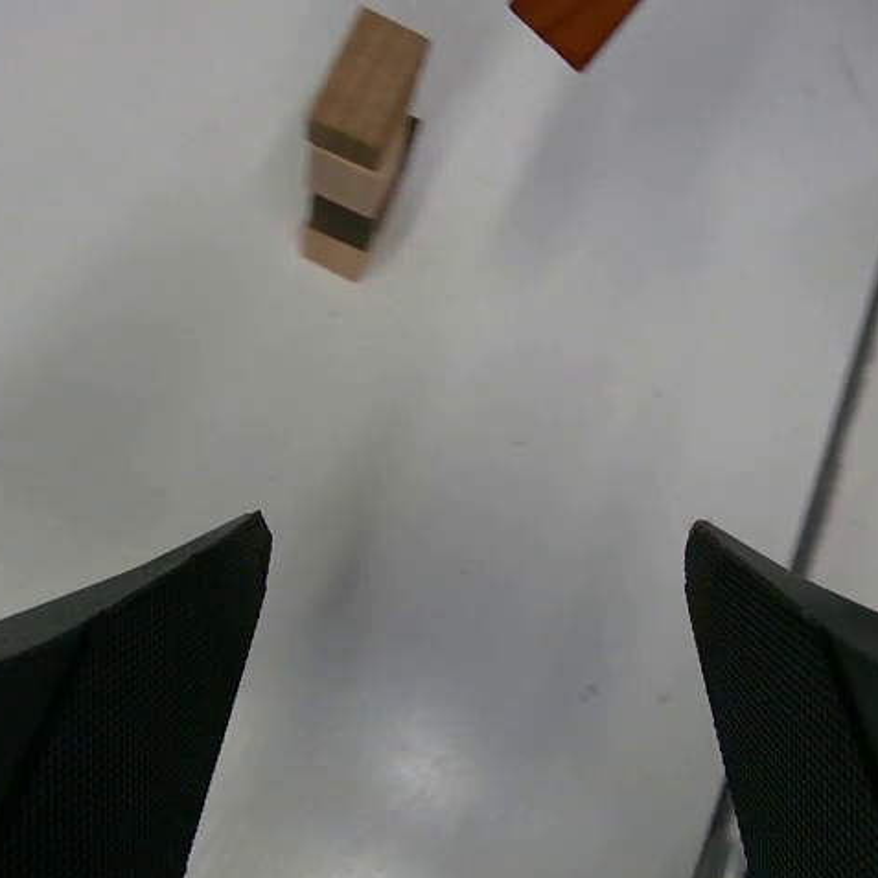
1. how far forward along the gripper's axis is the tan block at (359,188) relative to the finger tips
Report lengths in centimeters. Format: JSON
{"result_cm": 18.6}
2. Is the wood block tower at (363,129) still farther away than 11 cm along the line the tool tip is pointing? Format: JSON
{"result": true}
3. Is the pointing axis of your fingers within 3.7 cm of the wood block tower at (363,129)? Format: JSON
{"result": false}
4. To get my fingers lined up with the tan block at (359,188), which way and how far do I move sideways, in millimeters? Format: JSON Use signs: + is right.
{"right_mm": -54}
